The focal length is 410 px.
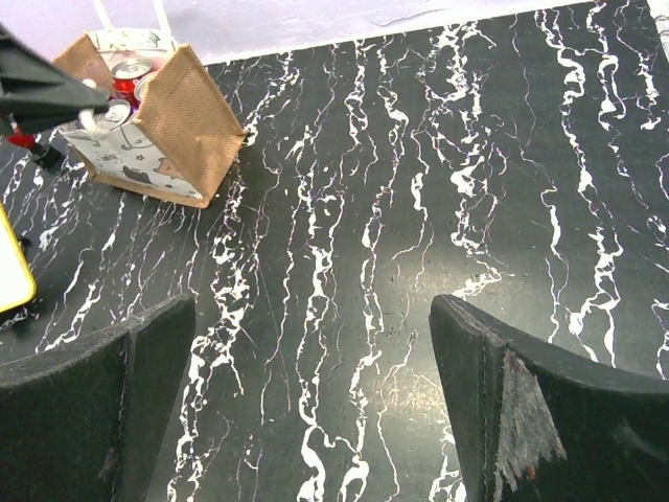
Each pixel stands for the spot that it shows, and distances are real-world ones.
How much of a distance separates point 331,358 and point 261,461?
11.7 centimetres

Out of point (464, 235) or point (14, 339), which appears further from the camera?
point (14, 339)

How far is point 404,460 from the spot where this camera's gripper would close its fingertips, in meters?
0.275

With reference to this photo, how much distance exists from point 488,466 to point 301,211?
43.6 centimetres

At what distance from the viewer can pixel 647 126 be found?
446mm

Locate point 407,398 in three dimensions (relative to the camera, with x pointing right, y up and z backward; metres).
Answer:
(0.067, -0.134, -0.382)

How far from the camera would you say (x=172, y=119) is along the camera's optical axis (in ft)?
1.543

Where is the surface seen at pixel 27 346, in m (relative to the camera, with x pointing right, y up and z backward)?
(-0.400, -0.119, -0.529)

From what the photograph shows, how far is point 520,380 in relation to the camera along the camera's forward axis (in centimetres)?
8.3

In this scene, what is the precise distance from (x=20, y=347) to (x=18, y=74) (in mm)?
359

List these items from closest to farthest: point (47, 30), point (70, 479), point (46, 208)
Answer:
point (70, 479)
point (46, 208)
point (47, 30)

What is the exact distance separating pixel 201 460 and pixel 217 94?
17.03 inches

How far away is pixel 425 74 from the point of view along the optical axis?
56.9 cm

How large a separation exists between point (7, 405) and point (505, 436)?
9.4cm

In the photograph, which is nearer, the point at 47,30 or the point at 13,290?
the point at 13,290

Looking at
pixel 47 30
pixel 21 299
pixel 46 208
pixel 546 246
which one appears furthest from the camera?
pixel 47 30

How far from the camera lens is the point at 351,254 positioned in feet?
1.535

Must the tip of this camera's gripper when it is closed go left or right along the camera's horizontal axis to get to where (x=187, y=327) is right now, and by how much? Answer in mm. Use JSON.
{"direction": "left", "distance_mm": 44}

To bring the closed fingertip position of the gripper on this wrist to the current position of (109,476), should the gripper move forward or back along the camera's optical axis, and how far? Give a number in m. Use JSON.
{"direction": "back", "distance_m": 0.058}

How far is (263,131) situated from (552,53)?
0.402 meters

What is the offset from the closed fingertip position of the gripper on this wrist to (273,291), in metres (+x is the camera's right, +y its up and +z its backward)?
(-0.063, -0.025, -0.323)

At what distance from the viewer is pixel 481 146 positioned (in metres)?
0.490

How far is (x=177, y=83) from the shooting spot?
0.472m

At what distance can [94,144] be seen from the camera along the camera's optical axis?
1.656 ft

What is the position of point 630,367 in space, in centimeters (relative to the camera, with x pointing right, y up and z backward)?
(25.2, -9.6, -34.7)

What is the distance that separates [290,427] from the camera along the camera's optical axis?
0.397 metres
